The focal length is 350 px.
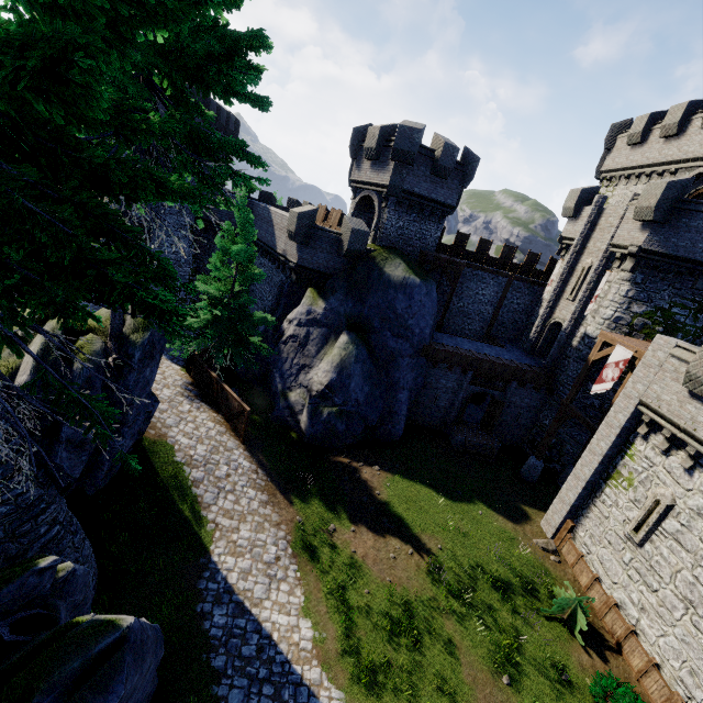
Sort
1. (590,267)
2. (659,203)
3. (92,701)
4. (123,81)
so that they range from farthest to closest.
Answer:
(590,267)
(659,203)
(123,81)
(92,701)

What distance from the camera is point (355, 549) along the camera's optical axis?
47.3 ft

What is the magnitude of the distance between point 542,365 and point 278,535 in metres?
20.3

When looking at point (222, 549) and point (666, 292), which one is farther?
point (666, 292)

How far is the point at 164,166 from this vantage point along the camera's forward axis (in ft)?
25.9

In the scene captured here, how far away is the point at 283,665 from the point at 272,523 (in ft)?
14.9

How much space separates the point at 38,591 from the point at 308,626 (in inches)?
325

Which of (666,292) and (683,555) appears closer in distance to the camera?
(683,555)

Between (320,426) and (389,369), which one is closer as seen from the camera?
(320,426)

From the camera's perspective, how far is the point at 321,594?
12.4 metres

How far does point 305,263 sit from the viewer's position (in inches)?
885

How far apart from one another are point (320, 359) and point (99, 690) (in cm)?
1642

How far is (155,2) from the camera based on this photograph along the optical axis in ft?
11.8

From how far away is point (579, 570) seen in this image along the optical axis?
15758 millimetres

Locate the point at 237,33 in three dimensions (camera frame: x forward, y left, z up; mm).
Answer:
(7172, 2320, 6488)

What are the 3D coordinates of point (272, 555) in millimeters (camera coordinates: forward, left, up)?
(13023, 2910, -7550)

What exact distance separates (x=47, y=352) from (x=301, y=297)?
53.1 feet

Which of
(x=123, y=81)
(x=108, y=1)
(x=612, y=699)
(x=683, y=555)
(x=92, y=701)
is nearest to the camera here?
(x=108, y=1)

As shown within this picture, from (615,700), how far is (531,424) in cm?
1499

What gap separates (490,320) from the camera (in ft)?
94.3

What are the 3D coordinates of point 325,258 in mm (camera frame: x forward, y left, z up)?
(22078, 1621, 5830)

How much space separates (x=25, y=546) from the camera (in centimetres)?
810

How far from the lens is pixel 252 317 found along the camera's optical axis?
19.7 metres
